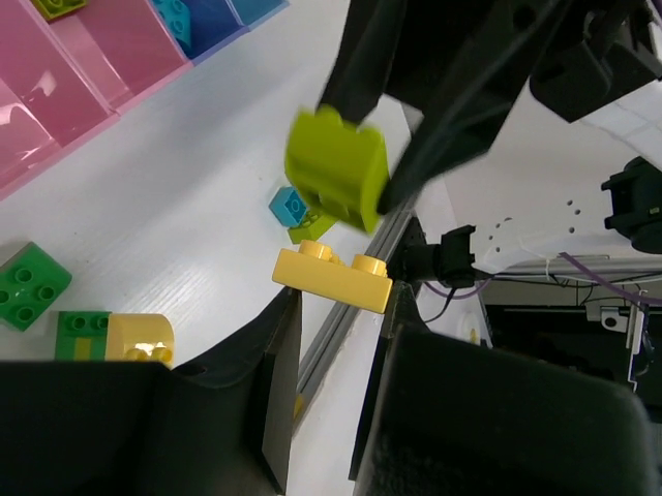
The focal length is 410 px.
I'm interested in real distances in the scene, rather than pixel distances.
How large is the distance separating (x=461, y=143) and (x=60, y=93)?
0.750ft

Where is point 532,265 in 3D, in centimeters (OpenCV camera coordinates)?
(43.7, 2.9, 87.8)

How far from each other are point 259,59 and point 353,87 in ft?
1.06

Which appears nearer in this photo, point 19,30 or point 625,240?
point 19,30

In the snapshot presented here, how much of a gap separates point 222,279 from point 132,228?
3.83 inches

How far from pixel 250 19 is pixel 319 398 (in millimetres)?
405

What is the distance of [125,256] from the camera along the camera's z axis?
1.008 ft

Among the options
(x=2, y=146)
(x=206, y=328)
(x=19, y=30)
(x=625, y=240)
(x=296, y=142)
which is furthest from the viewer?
(x=625, y=240)

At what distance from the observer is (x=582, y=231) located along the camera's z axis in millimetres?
454

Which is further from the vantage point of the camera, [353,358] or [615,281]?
[615,281]

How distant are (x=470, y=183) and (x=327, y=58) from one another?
457mm

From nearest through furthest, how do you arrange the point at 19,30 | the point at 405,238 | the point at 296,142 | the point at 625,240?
the point at 296,142
the point at 19,30
the point at 625,240
the point at 405,238

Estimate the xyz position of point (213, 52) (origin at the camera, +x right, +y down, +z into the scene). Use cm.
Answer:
(-8.6, -14.7, 29.7)

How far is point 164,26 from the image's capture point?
0.27 metres

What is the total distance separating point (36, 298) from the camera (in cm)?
24.1

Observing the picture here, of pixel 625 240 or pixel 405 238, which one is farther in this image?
pixel 405 238

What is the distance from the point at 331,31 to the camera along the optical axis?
0.57 metres

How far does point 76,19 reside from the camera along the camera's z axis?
0.29m

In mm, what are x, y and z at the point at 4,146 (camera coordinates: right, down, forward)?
(-201, -65, 247)

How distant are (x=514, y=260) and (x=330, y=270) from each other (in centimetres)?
49.7

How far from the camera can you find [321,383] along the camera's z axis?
19.11 inches

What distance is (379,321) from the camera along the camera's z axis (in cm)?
61.4

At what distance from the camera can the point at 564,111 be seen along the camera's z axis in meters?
0.26
